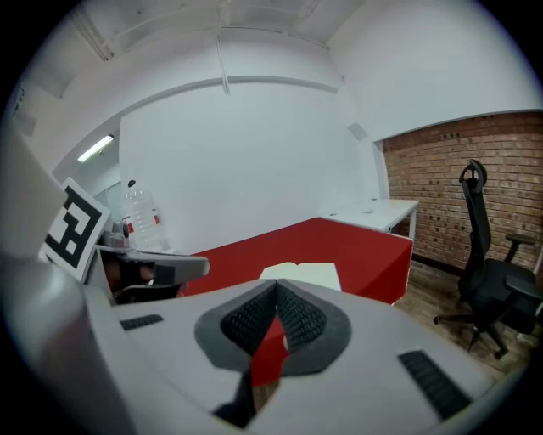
Out of point (199, 157) and the notebook @ (302, 273), closest to the camera is the notebook @ (302, 273).
The scene depth at point (377, 262) is 38.2 centimeters.
The depth of point (305, 273) is 44.4 centimeters.
